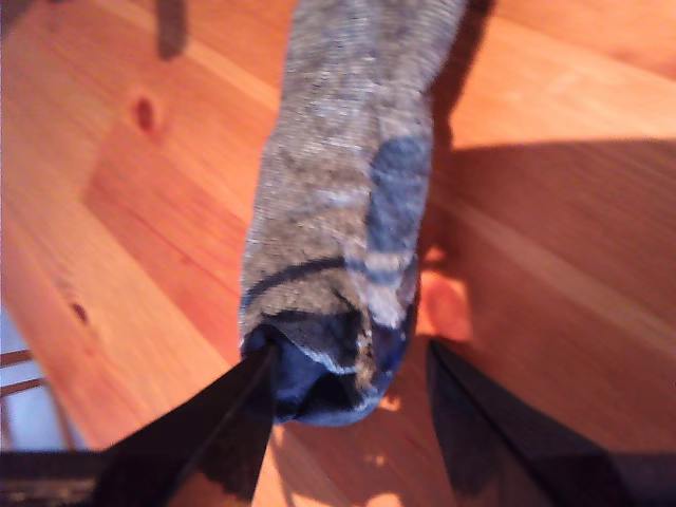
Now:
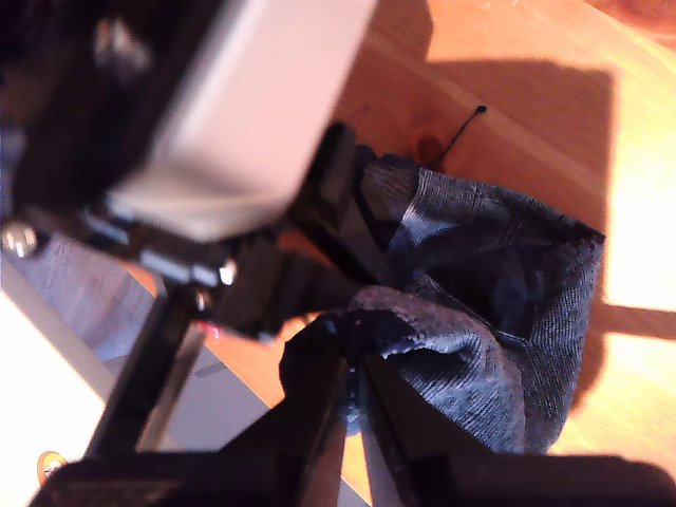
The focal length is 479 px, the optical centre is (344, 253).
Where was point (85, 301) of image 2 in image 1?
hidden
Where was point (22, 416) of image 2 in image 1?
out of view
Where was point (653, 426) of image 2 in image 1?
out of view
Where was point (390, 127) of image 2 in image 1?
hidden
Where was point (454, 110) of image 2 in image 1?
[475, 242]
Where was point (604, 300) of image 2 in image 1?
out of view
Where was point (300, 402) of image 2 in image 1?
on the gripper
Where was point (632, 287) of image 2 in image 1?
out of view
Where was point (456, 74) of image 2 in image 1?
[476, 191]
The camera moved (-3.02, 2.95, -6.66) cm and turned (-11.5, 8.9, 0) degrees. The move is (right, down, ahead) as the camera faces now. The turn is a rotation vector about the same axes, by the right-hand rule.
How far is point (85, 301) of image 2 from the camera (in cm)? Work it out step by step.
In image 1: hidden, so can't triangulate
Depth by eye ≈ 138.9 cm
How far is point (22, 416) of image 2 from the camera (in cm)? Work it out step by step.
In image 1: out of view, so can't triangulate
Depth by eye ≈ 32.2 cm
